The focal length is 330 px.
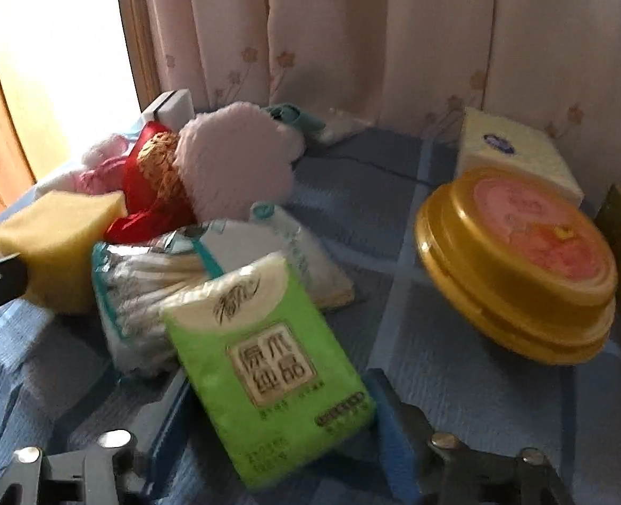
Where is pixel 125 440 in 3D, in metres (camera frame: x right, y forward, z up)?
(-0.045, 0.063, -0.046)

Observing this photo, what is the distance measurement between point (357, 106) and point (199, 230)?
0.779 feet

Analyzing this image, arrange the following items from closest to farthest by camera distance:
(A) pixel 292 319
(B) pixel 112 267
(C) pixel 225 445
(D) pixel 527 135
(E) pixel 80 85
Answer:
(C) pixel 225 445
(A) pixel 292 319
(B) pixel 112 267
(D) pixel 527 135
(E) pixel 80 85

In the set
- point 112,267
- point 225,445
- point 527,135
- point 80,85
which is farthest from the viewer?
point 80,85

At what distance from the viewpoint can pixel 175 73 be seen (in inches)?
12.93

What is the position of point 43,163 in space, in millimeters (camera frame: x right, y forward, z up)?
(-866, 802, 331)

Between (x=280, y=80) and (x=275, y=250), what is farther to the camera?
(x=280, y=80)

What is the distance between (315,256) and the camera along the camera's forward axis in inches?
5.76

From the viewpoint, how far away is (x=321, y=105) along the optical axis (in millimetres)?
316

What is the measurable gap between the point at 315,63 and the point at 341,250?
211 mm

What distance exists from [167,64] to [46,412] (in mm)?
376

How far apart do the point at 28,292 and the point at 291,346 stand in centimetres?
12.7

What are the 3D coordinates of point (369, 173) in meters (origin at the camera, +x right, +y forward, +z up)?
(0.044, 0.236, 0.058)

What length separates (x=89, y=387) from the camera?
109 mm

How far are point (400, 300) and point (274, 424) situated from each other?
0.292ft

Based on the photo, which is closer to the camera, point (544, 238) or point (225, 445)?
point (225, 445)

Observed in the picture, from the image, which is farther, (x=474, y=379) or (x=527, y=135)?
(x=527, y=135)

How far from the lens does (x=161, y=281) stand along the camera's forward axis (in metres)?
0.12

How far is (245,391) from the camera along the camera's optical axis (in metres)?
0.09

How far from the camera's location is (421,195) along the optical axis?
0.22 metres

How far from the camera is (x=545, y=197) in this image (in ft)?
0.45

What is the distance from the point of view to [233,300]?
0.10 metres

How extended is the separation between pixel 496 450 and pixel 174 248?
0.15 meters
